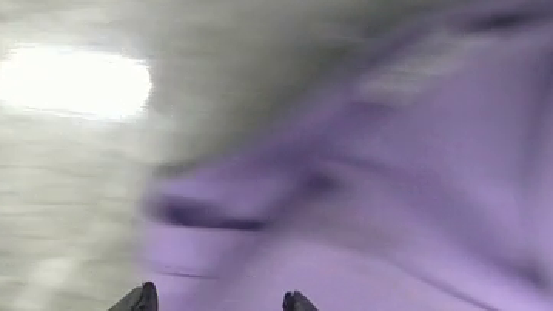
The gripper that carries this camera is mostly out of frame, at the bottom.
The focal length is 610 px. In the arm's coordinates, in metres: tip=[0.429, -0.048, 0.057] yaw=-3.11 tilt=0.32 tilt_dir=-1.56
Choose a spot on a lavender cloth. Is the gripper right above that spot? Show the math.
Lavender cloth: at (499, 200)
Spot straight below the gripper: (224, 208)
Offset right in the image ≈ 0.086 m
Offset up in the image ≈ 0.003 m
Image right, in the arm's axes = (cos(yaw), sin(yaw)) = (cos(-3.11), sin(-3.11)) = (-1.000, -0.032)
Image up, in the arm's axes = (-sin(yaw), cos(yaw)) = (0.032, -1.000)
Move = offset right * image right + offset up * image up = 0.086 * (-1.000, -0.032) + 0.003 * (0.032, -1.000) = (-0.086, -0.006) m
New position = tip + move = (0.429, -0.048) + (-0.086, -0.006) = (0.343, -0.054) m
Length of the move = sqrt((-0.086)^2 + (-0.006)^2) = 0.086 m
Lined up (within 0.02 m)? 0.086 >= 0.02, so no
